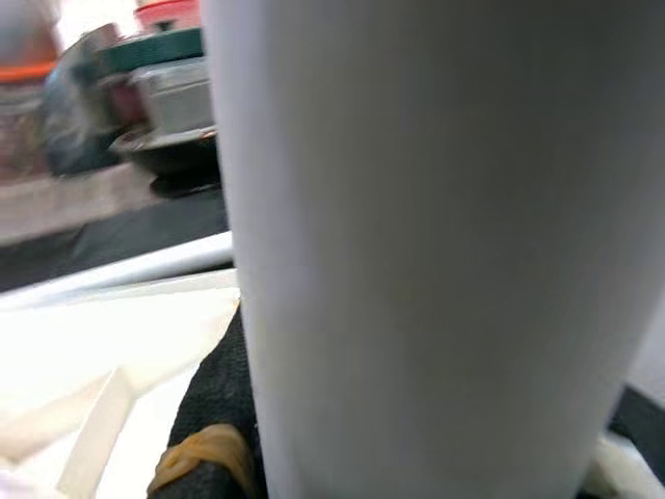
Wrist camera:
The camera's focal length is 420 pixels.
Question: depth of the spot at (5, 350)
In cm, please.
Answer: Looks like 34.6 cm.

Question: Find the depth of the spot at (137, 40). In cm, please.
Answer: 74.1 cm, roughly.

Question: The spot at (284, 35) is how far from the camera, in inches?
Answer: Roughly 1.5 in.

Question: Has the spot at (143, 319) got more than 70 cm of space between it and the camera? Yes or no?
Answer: no

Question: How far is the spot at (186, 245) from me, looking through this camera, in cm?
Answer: Its depth is about 44.2 cm.

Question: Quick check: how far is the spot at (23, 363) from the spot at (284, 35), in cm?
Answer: Somewhere around 41.0 cm.

